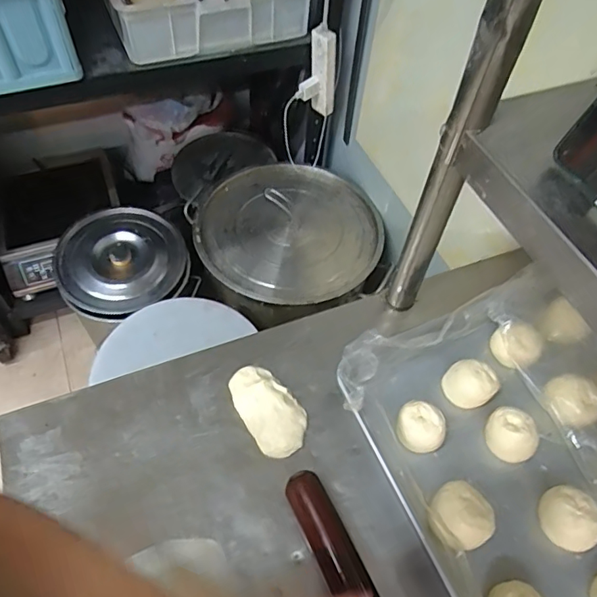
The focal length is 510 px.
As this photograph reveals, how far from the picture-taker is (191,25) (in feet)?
3.321

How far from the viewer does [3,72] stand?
96.2 cm

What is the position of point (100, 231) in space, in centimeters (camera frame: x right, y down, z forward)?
(-51.6, -17.5, 131.7)

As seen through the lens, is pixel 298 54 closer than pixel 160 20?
No

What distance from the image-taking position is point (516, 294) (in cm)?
63.3

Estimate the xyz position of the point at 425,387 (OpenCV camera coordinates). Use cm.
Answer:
(16.1, 11.3, 64.2)

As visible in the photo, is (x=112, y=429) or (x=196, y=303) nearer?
(x=112, y=429)

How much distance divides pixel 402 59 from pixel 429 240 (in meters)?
0.705

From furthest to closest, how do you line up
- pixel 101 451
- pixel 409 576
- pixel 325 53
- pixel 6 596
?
pixel 325 53
pixel 101 451
pixel 409 576
pixel 6 596

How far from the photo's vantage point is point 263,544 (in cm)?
52.1

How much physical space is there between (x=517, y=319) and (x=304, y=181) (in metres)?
0.868

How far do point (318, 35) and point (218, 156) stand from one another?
562mm

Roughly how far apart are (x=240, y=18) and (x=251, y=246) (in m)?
0.512

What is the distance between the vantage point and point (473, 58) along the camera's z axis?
1.364 feet

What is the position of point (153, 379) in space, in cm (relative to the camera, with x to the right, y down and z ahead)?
(-17.7, 9.9, 61.7)

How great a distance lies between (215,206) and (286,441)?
87.9cm

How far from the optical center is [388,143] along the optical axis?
1.313 metres

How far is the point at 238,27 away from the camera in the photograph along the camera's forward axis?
106.2 centimetres

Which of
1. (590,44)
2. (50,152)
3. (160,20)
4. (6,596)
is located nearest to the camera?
(6,596)

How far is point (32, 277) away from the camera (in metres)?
1.467

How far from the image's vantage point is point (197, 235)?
4.103ft

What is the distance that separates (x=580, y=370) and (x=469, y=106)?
14.79 inches

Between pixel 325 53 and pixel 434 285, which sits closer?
pixel 434 285
